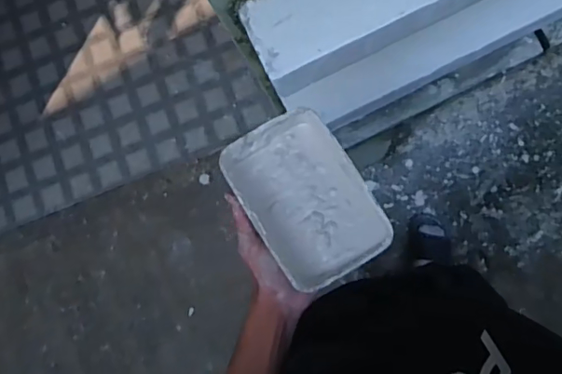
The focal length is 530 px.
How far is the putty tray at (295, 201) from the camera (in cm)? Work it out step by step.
Opposite edges: (259, 125), (352, 271)
Real size ~ 17.6 cm
Size in pixels = sqrt((352 - 259)**2 + (271 - 125)**2) = 173 px
Distance from the camera = focal length * real size / size in pixels = 530 * 17.6 / 173 = 53.9 cm
